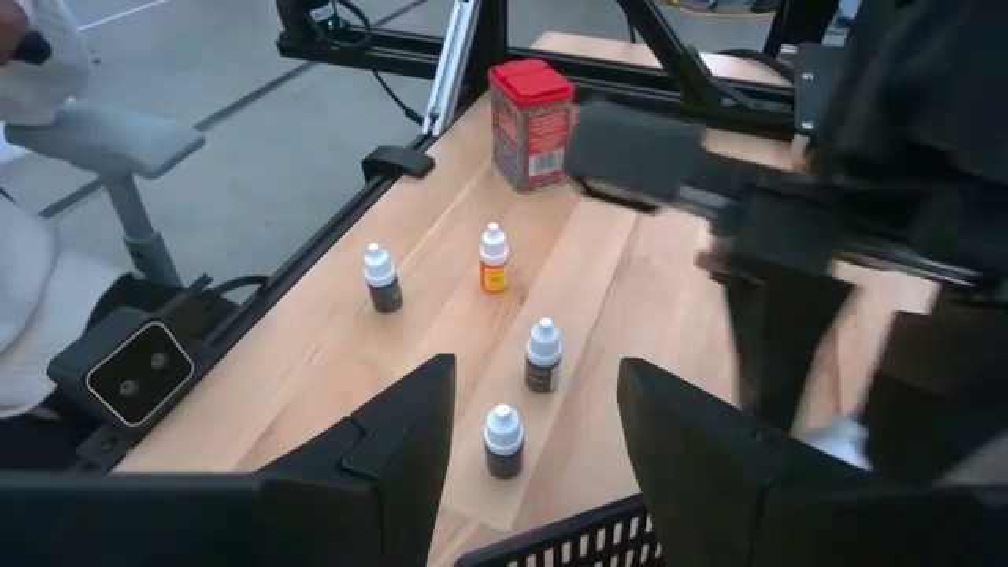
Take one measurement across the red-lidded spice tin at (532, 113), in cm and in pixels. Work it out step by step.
True size ≈ 9.4 cm
Edges: (530, 60), (537, 186)
Size in the image = √((537 − 530)² + (186 − 60)²) = 126 px
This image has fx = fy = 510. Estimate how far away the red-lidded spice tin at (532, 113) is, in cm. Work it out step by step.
Depth = focal length × true size / size in the image = 510 × 9.4 / 126 = 38.0 cm
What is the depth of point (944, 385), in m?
0.126
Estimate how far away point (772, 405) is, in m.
0.134
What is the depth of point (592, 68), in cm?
53.1
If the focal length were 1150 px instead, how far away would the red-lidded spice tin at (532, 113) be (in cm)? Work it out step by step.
Depth = focal length × true size / size in the image = 1150 × 9.4 / 126 = 85.8 cm
